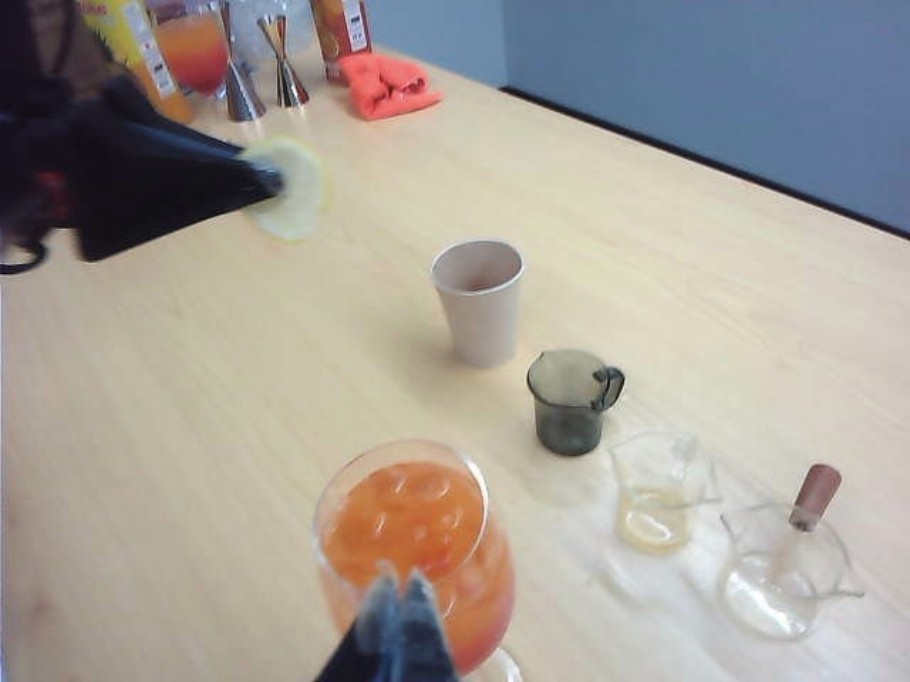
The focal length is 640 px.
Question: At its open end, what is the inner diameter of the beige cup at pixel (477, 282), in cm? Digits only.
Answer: 6.6

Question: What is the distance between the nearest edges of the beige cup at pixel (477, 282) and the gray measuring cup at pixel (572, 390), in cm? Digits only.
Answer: 5.1

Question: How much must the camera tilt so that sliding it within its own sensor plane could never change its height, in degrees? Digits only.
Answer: 47

